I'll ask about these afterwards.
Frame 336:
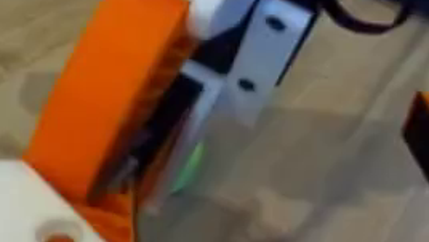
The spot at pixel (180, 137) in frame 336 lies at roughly 0.21 meters from the camera.
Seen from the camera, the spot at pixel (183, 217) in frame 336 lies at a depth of 0.37 meters.
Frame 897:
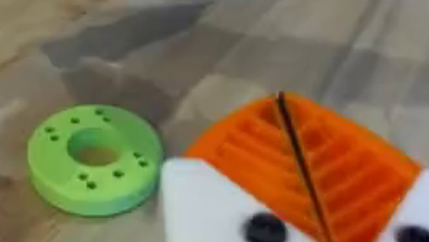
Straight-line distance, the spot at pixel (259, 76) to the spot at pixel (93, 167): 0.19 meters.
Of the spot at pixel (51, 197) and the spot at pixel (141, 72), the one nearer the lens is the spot at pixel (51, 197).
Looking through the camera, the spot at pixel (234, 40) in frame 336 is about 0.21 meters away.
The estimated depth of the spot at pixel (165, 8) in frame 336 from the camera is 0.13 meters.
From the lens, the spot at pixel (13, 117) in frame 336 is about 0.40 meters away.
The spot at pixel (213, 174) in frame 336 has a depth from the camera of 0.40 meters.
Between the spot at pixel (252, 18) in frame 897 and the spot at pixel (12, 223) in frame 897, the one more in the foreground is the spot at pixel (12, 223) in frame 897.
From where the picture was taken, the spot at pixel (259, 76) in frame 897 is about 0.49 meters away.
